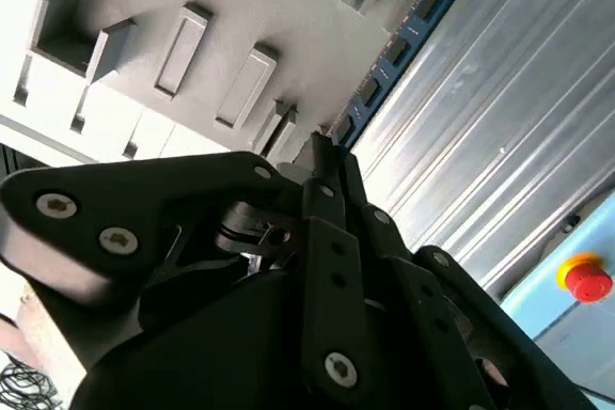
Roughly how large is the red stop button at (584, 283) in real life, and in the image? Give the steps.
Actual size ≈ 3.5 cm
Edges: (572, 258), (594, 302)
Size in pixels = √((594 - 572)² + (302 - 258)²) = 49 px
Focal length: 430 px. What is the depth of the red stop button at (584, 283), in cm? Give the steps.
Depth = focal length · actual size / size in pixels = 430 · 3.5 / 49 = 30.7 cm
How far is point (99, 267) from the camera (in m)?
0.069
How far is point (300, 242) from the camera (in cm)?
10.0
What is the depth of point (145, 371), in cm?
5.9
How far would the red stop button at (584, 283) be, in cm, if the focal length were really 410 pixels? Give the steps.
Depth = focal length · actual size / size in pixels = 410 · 3.5 / 49 = 29.3 cm
